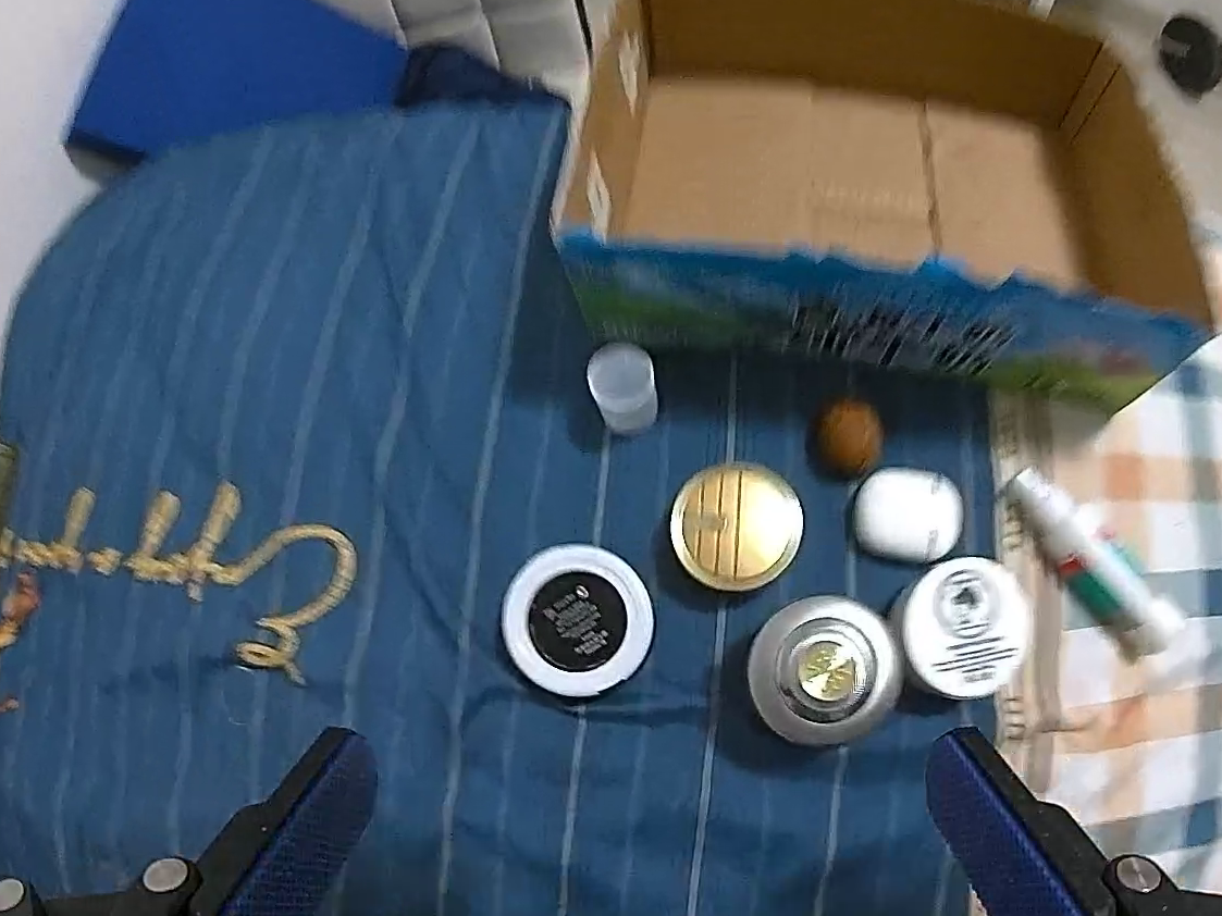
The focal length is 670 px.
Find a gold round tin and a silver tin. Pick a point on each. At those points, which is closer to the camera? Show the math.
Gold round tin: at (732, 516), depth ≈ 31.4 cm
Silver tin: at (823, 668), depth ≈ 27.3 cm
Depths: 27.3 < 31.4
Closer: silver tin
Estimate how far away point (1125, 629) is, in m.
0.30
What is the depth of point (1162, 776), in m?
0.28
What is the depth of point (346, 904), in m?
0.30
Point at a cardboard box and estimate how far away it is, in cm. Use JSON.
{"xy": [890, 172], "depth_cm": 37.0}
